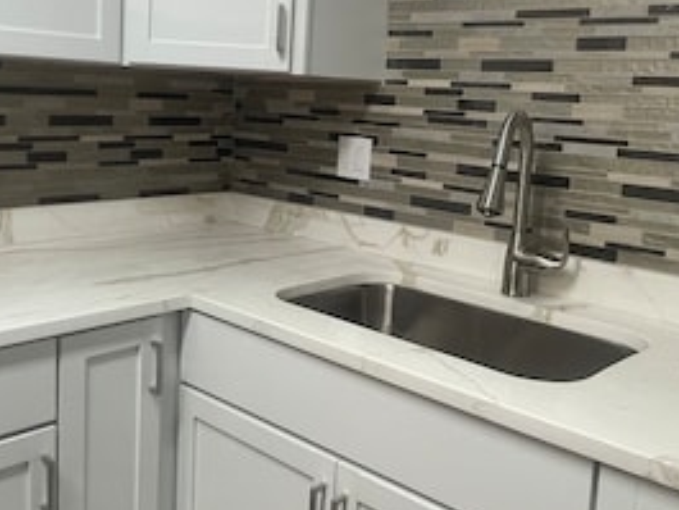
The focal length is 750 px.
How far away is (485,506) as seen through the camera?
44.5 inches

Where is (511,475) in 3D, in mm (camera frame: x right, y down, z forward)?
(239, 301, 1089)

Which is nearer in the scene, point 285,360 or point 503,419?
point 503,419

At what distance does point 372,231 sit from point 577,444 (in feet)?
3.49

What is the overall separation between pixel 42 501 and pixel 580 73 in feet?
4.39

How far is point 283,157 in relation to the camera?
2206 millimetres

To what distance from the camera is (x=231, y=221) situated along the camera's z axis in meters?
2.33

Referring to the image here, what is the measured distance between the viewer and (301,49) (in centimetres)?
171

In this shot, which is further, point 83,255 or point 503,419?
point 83,255

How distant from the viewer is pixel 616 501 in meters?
0.99

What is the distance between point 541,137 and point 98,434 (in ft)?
3.60

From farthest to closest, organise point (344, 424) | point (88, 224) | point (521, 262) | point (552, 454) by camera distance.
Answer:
point (88, 224) → point (521, 262) → point (344, 424) → point (552, 454)

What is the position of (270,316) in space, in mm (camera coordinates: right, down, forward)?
(-126, 106, 1397)

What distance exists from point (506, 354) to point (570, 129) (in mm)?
498

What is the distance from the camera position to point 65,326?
1358mm

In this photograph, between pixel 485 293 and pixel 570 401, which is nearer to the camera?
pixel 570 401

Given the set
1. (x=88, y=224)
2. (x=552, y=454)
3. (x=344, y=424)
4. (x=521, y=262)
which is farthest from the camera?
(x=88, y=224)

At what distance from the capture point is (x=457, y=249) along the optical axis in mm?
1805

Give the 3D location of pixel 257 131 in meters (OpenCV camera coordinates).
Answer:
(-0.25, -0.38, 2.26)

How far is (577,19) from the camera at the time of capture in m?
1.55

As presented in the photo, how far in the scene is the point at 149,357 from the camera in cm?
153

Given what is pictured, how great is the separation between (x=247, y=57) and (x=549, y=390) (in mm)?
1038

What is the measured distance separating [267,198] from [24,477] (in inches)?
42.8
